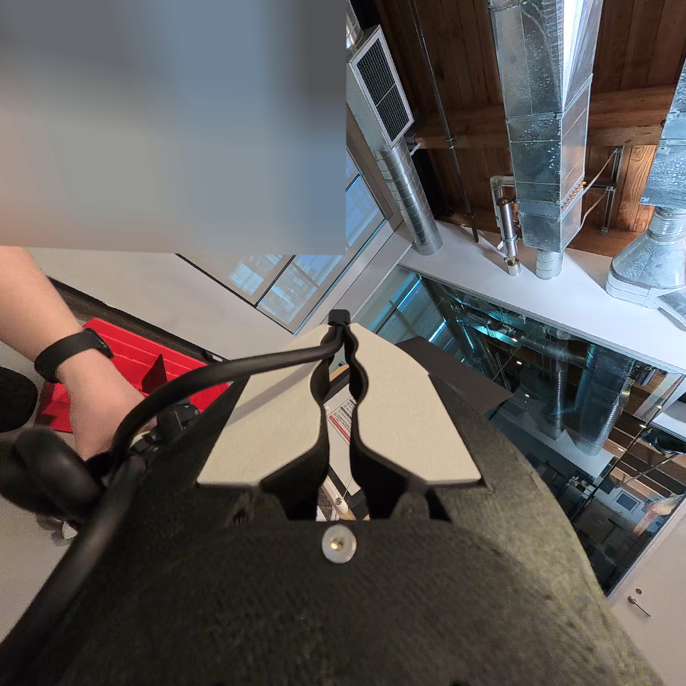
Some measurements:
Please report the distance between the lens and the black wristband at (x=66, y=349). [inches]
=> Approx. 12.1 inches
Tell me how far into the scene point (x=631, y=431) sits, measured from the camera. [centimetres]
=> Approx. 445.1 centimetres
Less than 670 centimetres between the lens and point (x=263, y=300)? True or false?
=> True
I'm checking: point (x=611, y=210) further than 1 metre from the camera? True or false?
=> True
